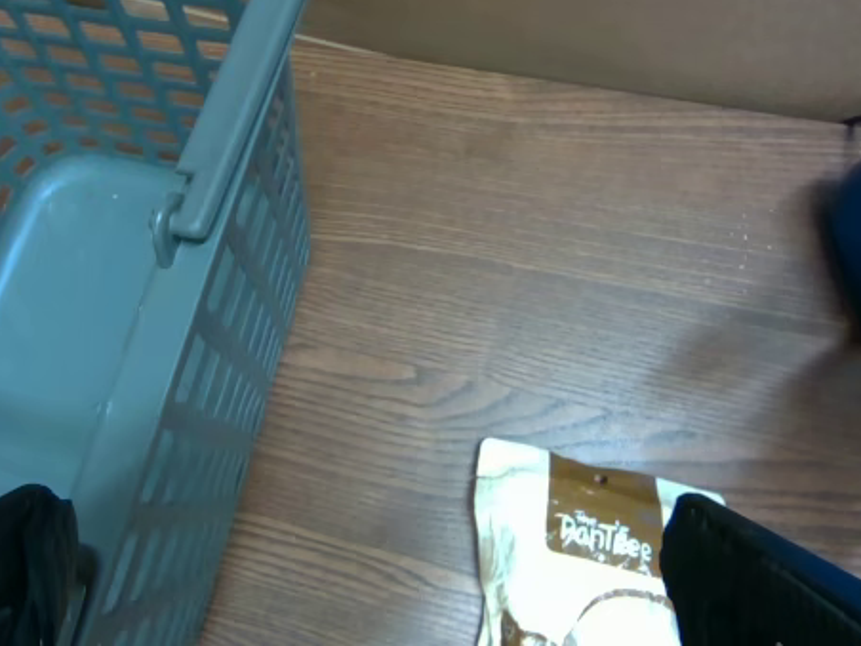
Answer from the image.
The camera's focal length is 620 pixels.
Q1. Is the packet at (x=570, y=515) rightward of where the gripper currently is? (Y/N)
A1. Y

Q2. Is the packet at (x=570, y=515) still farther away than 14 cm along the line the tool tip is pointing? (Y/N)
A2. Y

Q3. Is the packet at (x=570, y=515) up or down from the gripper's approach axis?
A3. down

